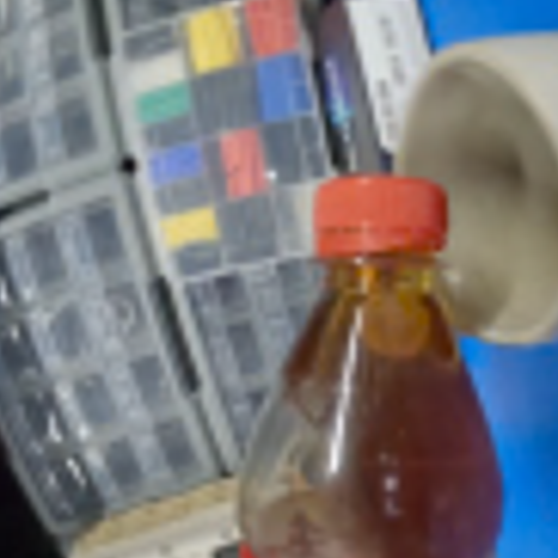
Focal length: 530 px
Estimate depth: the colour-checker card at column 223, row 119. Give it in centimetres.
It's 35.5 centimetres away.
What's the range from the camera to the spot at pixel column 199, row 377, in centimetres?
It's about 43.6 centimetres away.
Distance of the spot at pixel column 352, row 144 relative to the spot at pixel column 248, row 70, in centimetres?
approx 8.8 centimetres
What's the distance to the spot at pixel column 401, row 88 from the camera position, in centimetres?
I'd estimate 29.8 centimetres.
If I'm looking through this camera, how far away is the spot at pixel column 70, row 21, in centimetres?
Depth: 37.0 centimetres.
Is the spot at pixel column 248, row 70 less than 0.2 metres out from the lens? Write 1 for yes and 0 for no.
0
